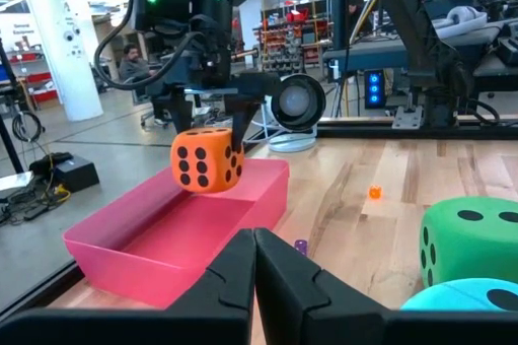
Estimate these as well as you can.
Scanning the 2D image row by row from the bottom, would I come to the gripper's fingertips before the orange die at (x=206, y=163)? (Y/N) Y
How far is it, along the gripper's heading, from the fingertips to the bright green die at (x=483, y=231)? Approximately 11.5 cm
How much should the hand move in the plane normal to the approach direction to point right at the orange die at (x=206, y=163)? 3.3 cm to the left, 6.0 cm down
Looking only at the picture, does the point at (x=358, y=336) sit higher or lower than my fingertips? Lower
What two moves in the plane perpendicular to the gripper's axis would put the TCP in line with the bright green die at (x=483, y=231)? 17.9 cm to the right, 5.9 cm down
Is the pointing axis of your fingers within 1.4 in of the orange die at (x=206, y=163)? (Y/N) N
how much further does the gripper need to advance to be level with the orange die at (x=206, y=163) Approximately 28.9 cm
